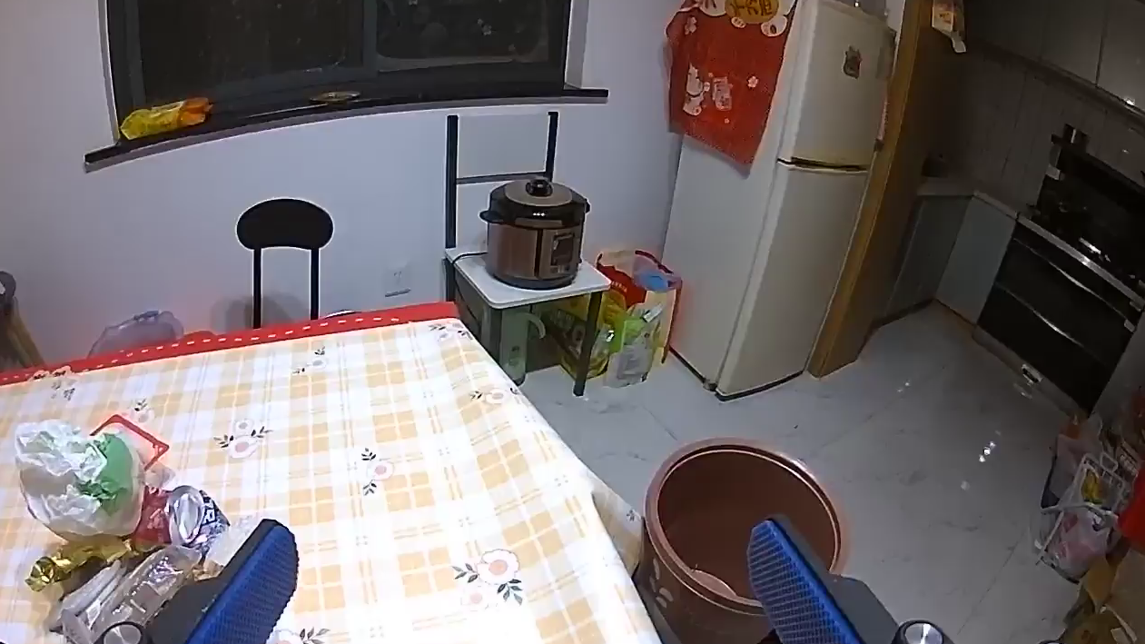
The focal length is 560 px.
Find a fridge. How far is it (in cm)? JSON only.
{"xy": [760, 238], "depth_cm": 155.4}
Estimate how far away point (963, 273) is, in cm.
239.6
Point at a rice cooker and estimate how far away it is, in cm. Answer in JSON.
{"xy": [533, 217], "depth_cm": 143.2}
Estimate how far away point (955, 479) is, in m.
1.577
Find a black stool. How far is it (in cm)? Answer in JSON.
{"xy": [276, 222], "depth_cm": 117.7}
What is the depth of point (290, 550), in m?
0.107
